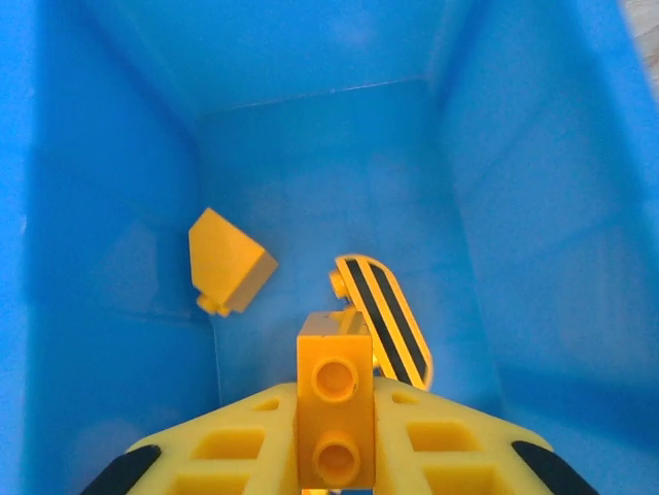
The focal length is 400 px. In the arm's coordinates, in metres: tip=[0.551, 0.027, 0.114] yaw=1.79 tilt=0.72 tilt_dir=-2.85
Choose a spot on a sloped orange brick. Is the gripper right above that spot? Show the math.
Sloped orange brick: pixel (229, 263)
Going straight down, the gripper lands at: (335, 400)
Offset right in the picture ≈ -0.046 m
Offset up in the picture ≈ 0.048 m
Picture right, in the arm's axes = (cos(yaw), sin(yaw)) = (cos(1.79), sin(1.79)) = (-0.217, 0.976)
Picture up, in the arm's axes = (-sin(yaw), cos(yaw)) = (-0.976, -0.217)
Move = offset right × picture right + offset up × picture up = -0.046 × (-0.217, 0.976) + 0.048 × (-0.976, -0.217) = (-0.037, -0.055) m
Target = tip + move = (0.551, 0.027) + (-0.037, -0.055) = (0.514, -0.028) m
Length of the move = √((-0.037)² + (-0.055)²) = 0.066 m
Lined up (within 0.02 m)? 0.066 ≥ 0.02, so no
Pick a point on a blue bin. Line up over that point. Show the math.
Blue bin: pixel (103, 206)
Going straight down, the gripper lands at: (335, 400)
Offset right in the picture ≈ -0.069 m
Offset up in the picture ≈ 0.054 m
Picture right, in the arm's axes = (cos(yaw), sin(yaw)) = (cos(1.79), sin(1.79)) = (-0.217, 0.976)
Picture up, in the arm's axes = (-sin(yaw), cos(yaw)) = (-0.976, -0.217)
Move = offset right × picture right + offset up × picture up = -0.069 × (-0.217, 0.976) + 0.054 × (-0.976, -0.217) = (-0.038, -0.079) m
Target = tip + move = (0.551, 0.027) + (-0.038, -0.079) = (0.513, -0.052) m
Length of the move = √((-0.038)² + (-0.079)²) = 0.088 m
Lined up to begin with (within 0.02 m)? 0.088 ≥ 0.02, so no
